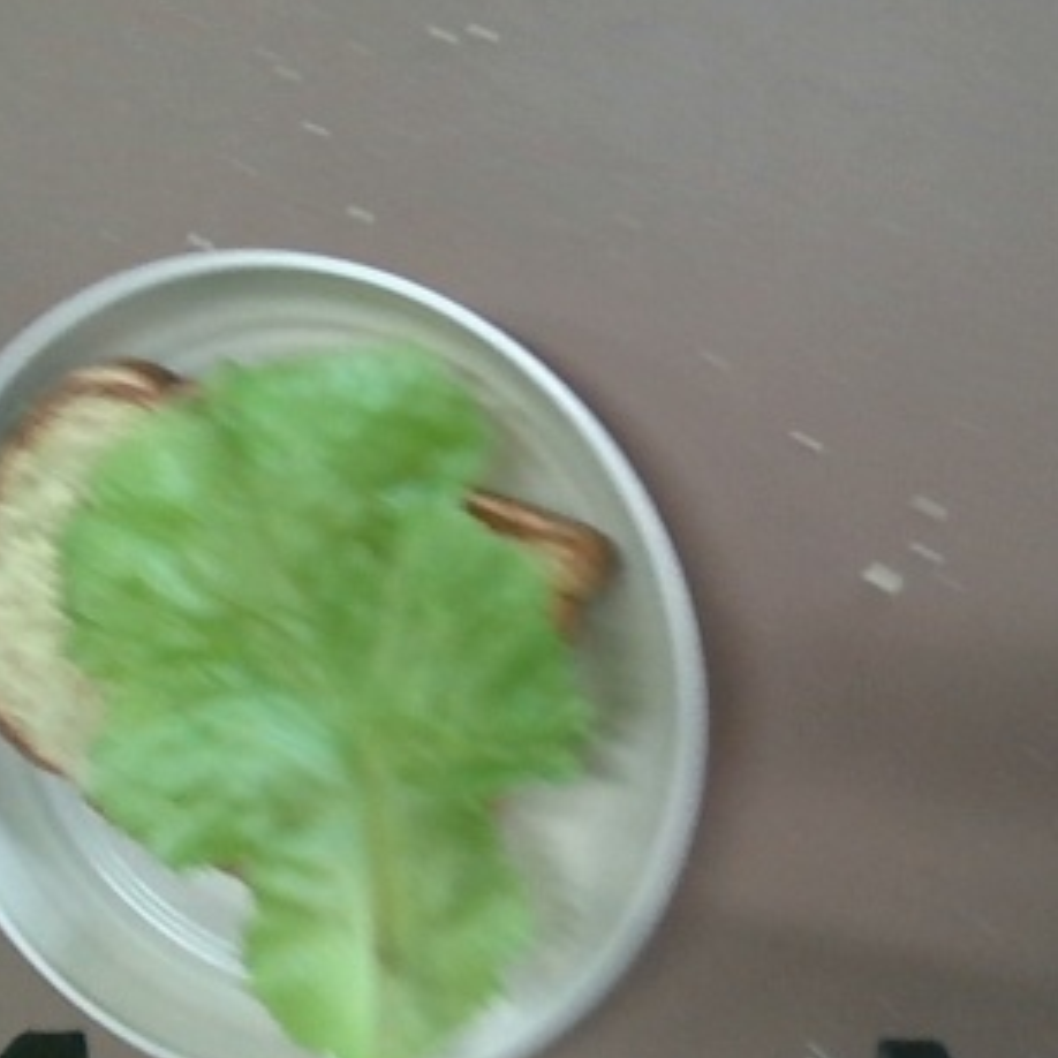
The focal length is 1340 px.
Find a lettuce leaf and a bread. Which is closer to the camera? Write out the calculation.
Lettuce leaf: pixel (333, 665), depth ≈ 29.6 cm
Bread: pixel (39, 700), depth ≈ 32.6 cm
Comparison: 29.6 < 32.6
Closer to the camera: lettuce leaf
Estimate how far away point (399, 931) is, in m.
0.302
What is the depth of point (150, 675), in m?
0.312
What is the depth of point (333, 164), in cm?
31.1
